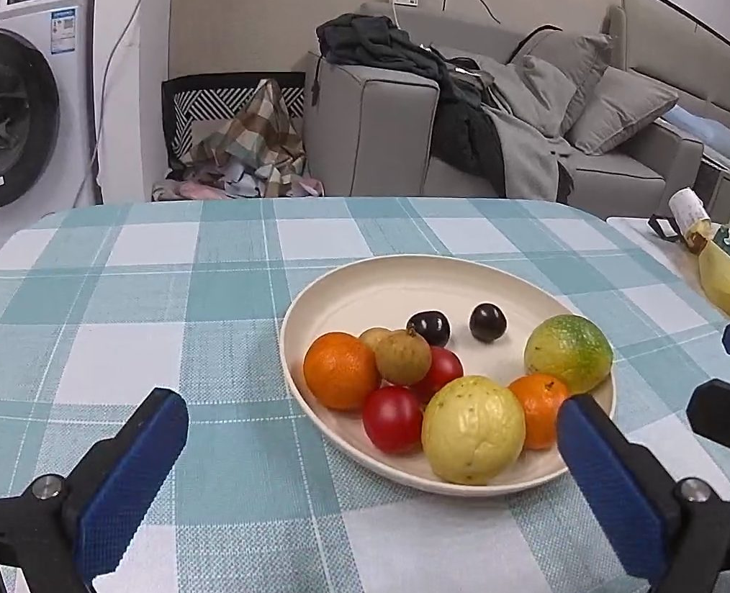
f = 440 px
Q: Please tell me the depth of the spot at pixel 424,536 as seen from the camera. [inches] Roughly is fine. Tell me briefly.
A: 7 inches from the camera.
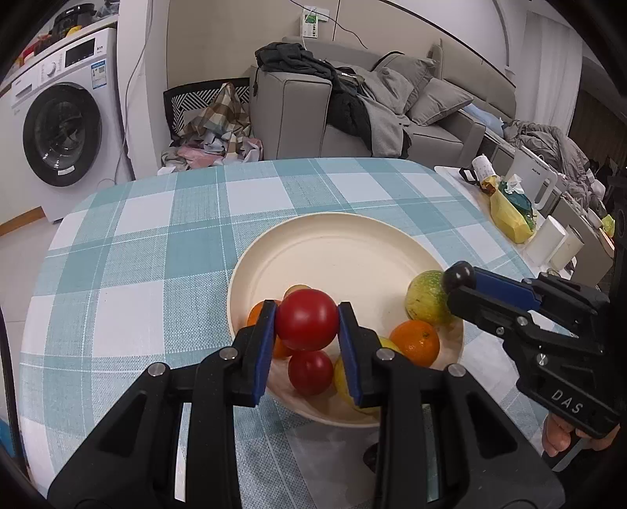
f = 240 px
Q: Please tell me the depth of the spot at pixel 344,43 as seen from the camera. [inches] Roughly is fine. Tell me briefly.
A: 44 inches from the camera.
